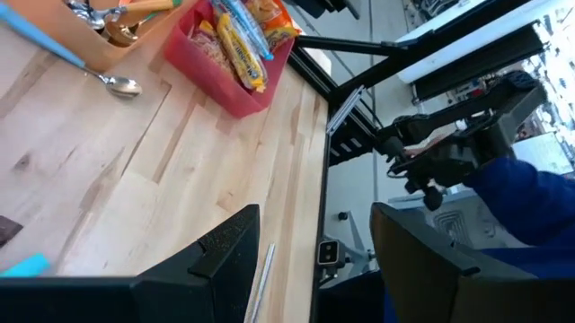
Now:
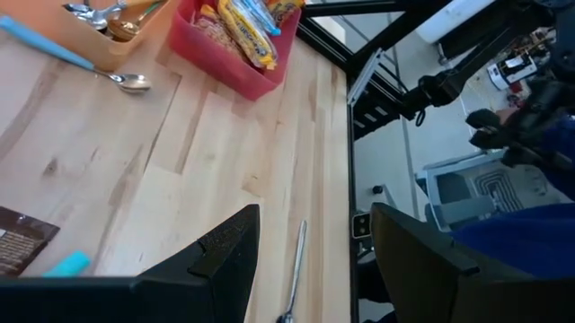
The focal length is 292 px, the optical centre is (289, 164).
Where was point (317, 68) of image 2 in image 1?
[302, 95]
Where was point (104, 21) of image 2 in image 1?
[102, 21]
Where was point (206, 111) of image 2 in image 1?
[191, 123]
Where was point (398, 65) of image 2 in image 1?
[375, 99]
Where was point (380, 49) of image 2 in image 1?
[362, 86]
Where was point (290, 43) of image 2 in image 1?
[281, 69]
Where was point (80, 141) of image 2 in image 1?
[59, 138]
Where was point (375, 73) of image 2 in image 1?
[355, 107]
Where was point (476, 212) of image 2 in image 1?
hidden
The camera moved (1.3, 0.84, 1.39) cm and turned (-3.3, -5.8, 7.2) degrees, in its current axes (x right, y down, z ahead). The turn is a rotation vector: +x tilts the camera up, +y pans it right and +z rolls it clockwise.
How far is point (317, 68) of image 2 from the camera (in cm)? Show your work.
Same point in image 1: (302, 95)
Lens distortion: small
Corrected for the turn = (302, 95) rotated by (3.3, 5.8, -7.2) degrees = (322, 73)
Parallax in x = 322 − 317 = 5 px, too small to triangulate
Estimated depth ≈ 68.7 cm
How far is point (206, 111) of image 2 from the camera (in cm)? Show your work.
Same point in image 1: (191, 123)
Lens distortion: small
Corrected for the turn = (191, 123) rotated by (3.3, 5.8, -7.2) degrees = (217, 118)
Parallax in x = 217 − 206 = 11 px
Pixels from centre = 217 − 289 = -72 px
Depth = (focal length × move right − pixels from centre × move ahead) ÷ parallax = (292 × 1.3 − (-72) × 1.39) ÷ 11 = (379.6 − (-100.08)) ÷ 11 = 479.68 ÷ 11 = 43.6 cm
